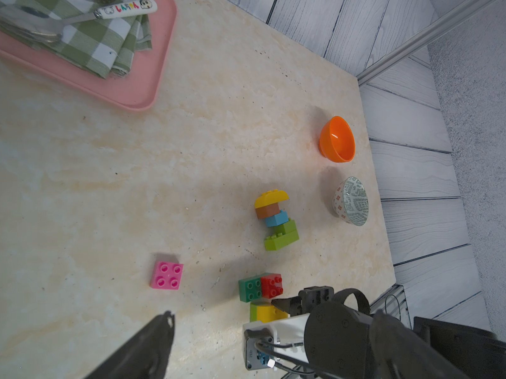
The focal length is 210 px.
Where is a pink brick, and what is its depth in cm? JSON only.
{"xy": [168, 271], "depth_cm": 27.5}
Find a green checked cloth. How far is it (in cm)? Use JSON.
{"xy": [98, 44], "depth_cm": 26.5}
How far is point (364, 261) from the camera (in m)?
0.609
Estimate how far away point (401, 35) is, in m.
0.630
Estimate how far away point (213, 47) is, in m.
0.392
